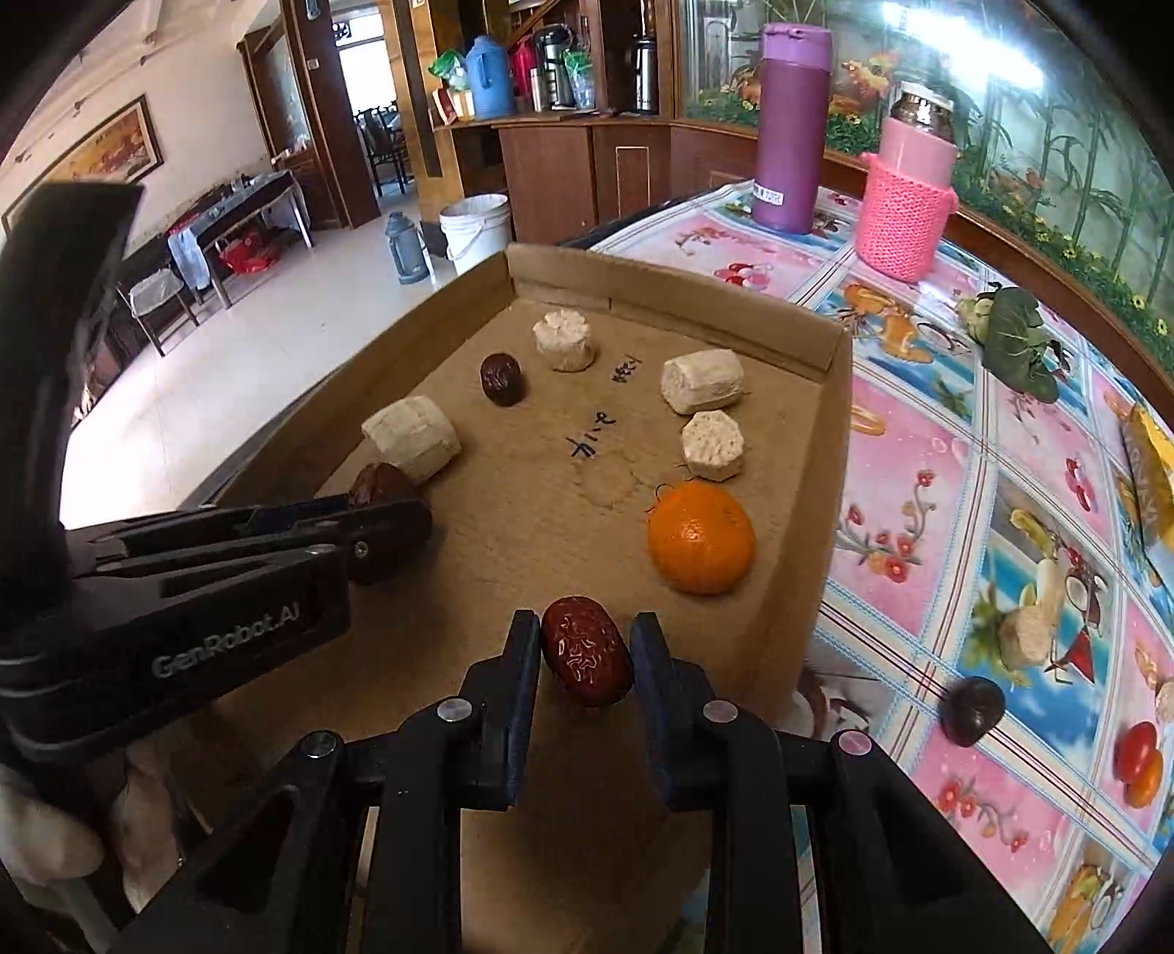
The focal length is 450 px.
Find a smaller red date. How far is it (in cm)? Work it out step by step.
Pixel: (588, 650)
Endpoints: (550, 669), (621, 634)
Apparent size = √((621 − 550)² + (669 − 634)²) = 79 px
True size ≈ 2.1 cm
Distance from the camera = focal length × true size ÷ apparent size = 450 × 2.1 ÷ 79 = 12.0 cm
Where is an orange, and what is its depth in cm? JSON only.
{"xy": [701, 538], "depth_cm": 13.0}
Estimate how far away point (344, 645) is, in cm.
14.4
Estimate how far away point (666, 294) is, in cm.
21.8
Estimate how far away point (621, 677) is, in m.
0.110
